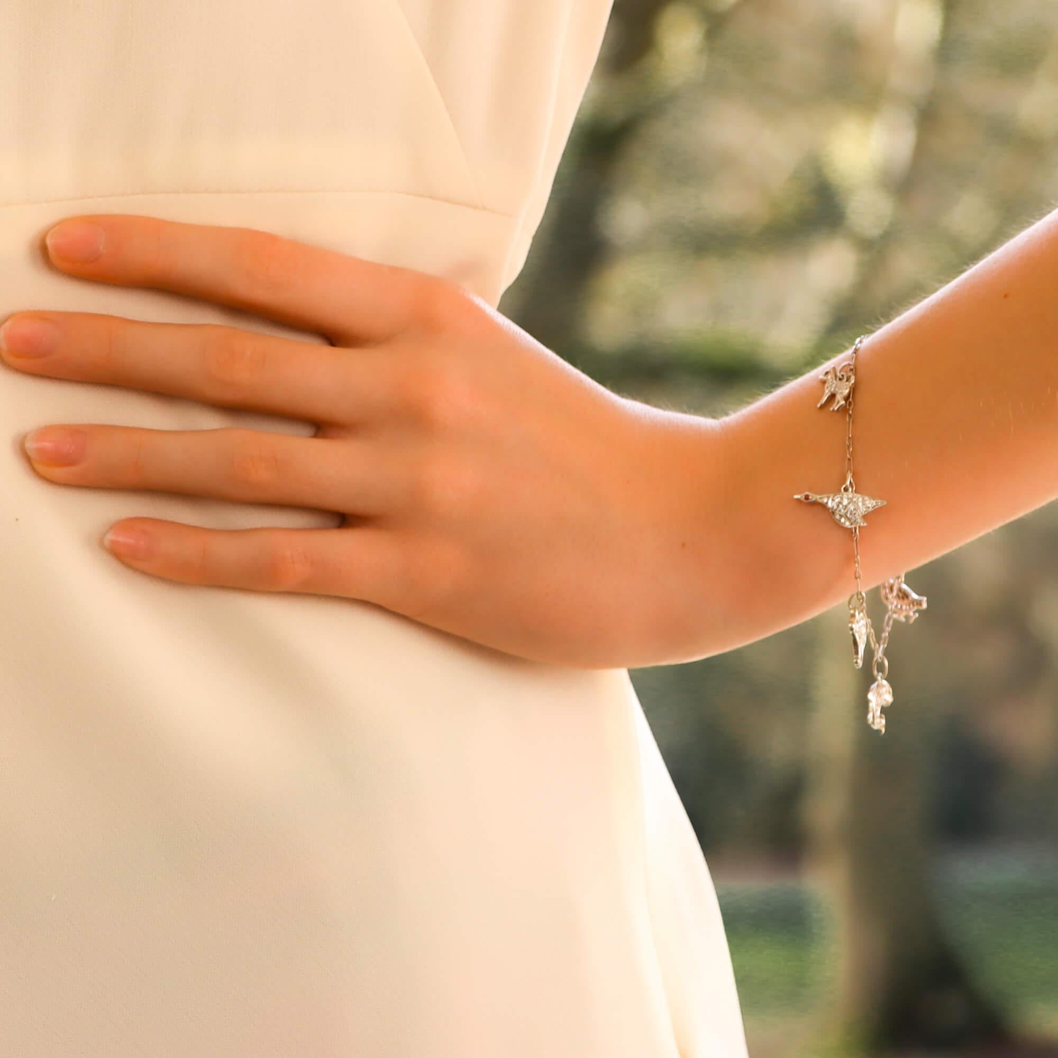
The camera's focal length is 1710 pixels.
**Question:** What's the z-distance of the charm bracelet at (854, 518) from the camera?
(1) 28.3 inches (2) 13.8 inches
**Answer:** 2

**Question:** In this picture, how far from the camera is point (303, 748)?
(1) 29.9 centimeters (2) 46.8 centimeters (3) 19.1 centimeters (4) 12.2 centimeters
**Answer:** 1

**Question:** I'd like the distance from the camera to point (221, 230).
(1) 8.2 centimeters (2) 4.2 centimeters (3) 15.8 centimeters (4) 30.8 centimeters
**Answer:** 4

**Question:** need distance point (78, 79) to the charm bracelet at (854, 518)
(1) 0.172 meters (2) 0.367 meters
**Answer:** 1

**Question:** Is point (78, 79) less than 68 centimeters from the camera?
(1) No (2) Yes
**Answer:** 2

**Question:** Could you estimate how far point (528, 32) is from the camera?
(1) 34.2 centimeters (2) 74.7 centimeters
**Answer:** 1

